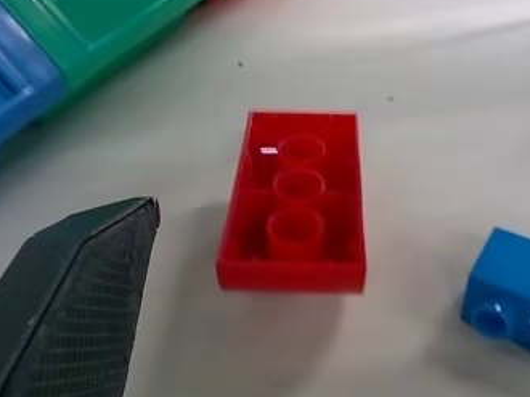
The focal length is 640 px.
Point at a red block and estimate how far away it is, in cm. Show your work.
Pixel: (294, 230)
Edge pixels: (232, 202), (360, 202)
Apparent size = 360 - 232 = 128 px
True size ≈ 3.0 cm
Distance from the camera = focal length × true size / apparent size = 640 × 3.0 / 128 = 15.0 cm
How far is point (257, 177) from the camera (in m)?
0.166
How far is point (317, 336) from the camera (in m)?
0.147
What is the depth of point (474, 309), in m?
0.143
